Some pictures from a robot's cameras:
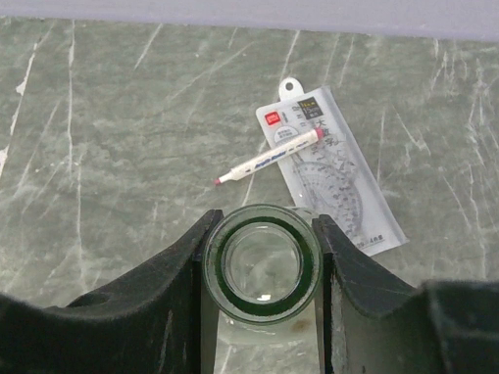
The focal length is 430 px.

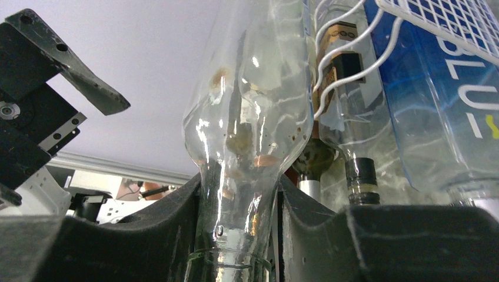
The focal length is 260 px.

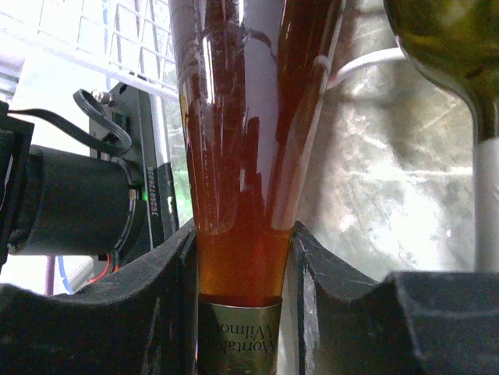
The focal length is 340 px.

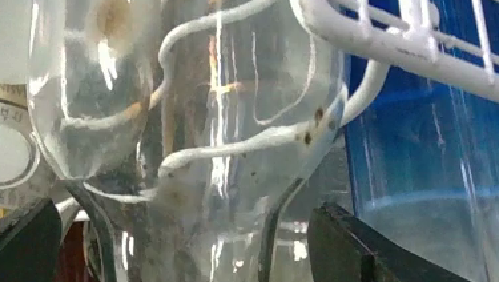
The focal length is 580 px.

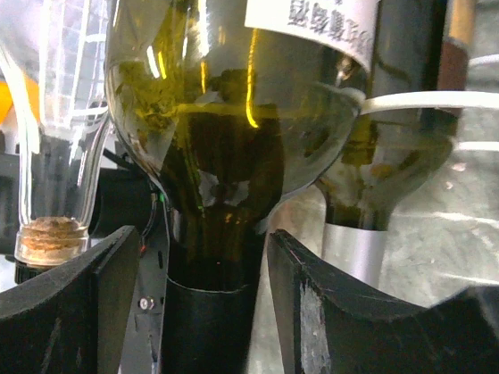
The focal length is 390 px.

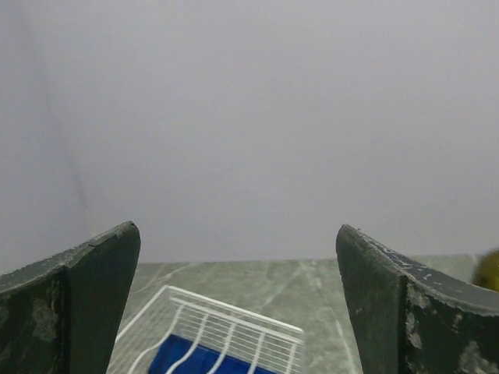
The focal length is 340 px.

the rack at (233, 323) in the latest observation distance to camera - 42.5 cm
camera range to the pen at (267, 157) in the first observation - 39.4 cm
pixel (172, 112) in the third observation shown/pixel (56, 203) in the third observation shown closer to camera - Pixel (56, 203) in the third observation shown
